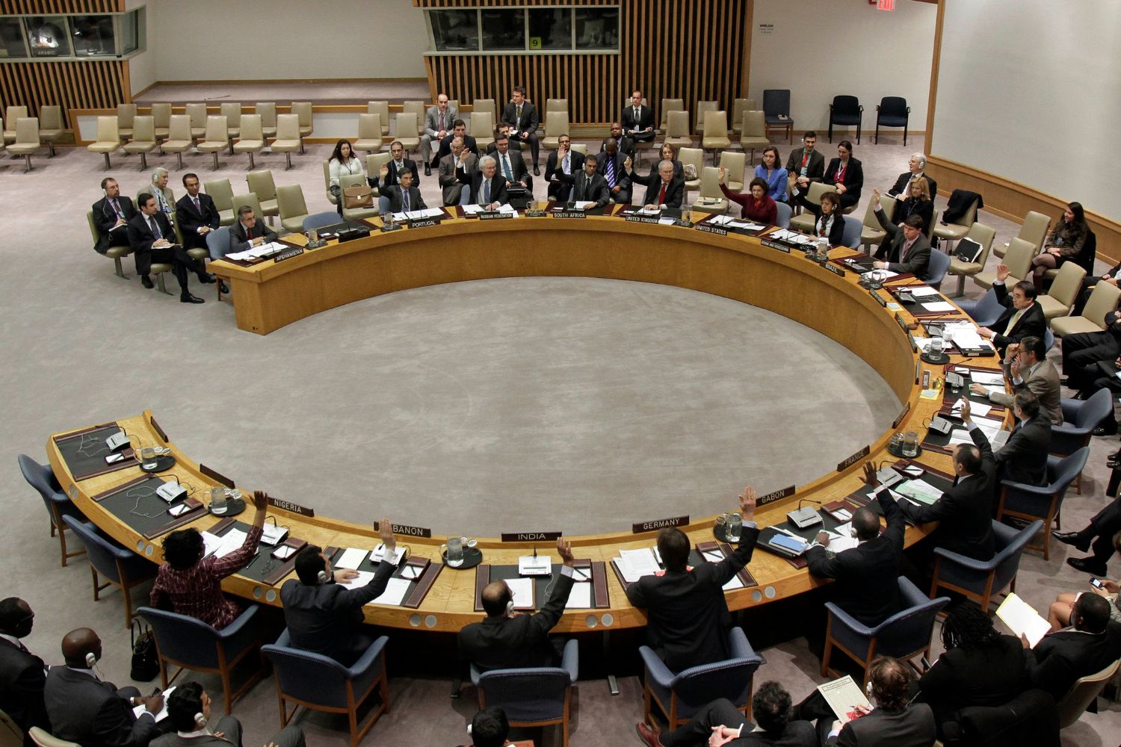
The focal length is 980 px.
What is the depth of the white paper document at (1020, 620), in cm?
521.1
